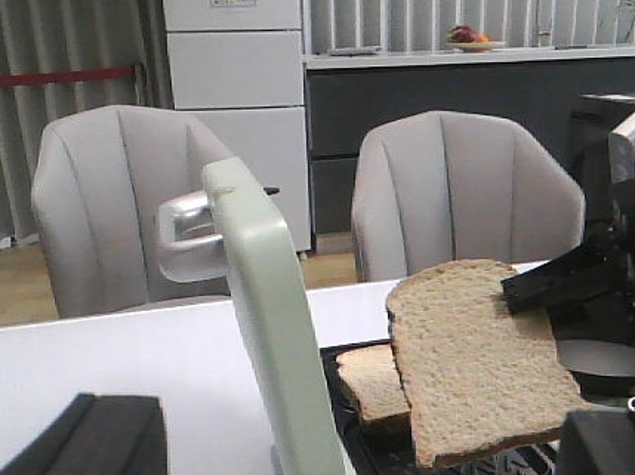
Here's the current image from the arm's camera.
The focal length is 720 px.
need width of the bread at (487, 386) 9.8 cm
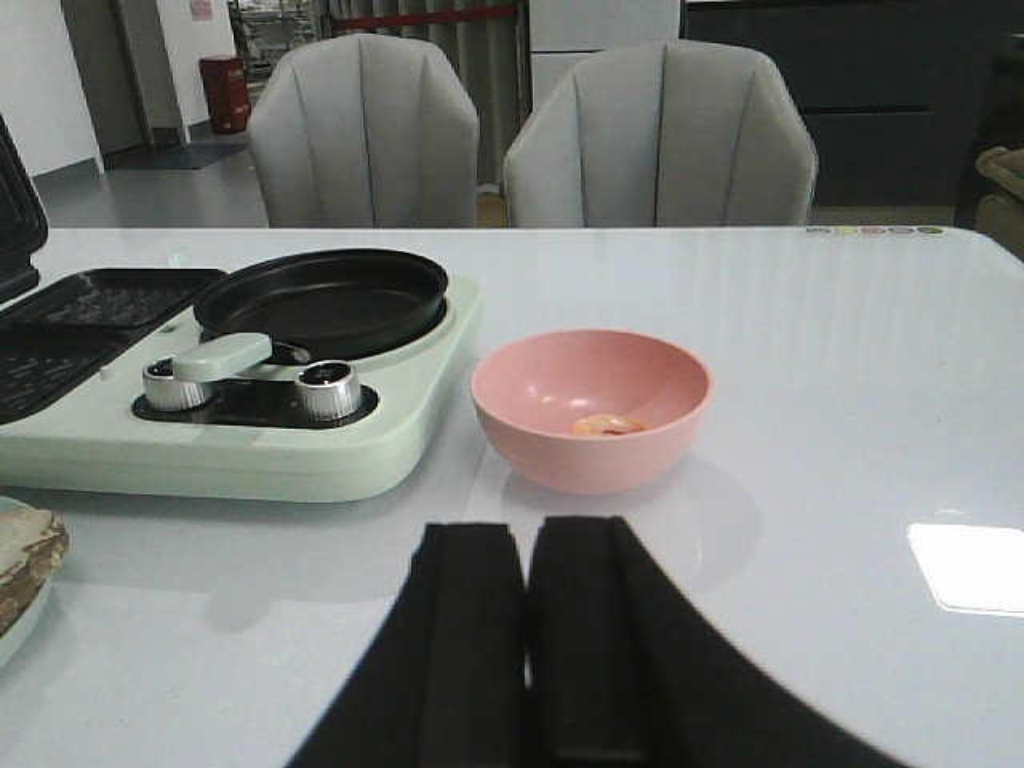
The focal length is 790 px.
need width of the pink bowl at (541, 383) 11.4 cm
